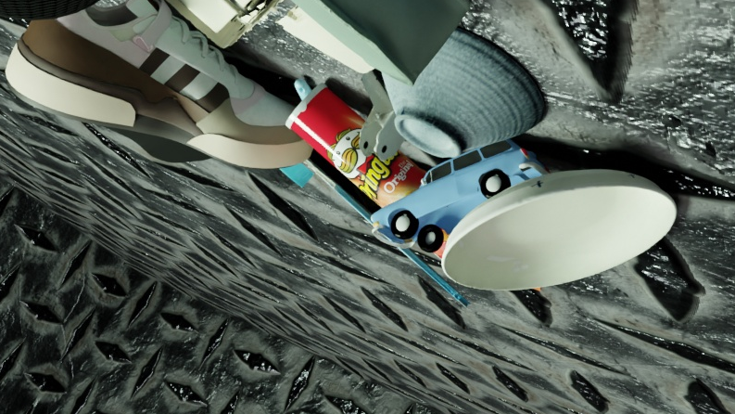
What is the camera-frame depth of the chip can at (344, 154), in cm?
76.5
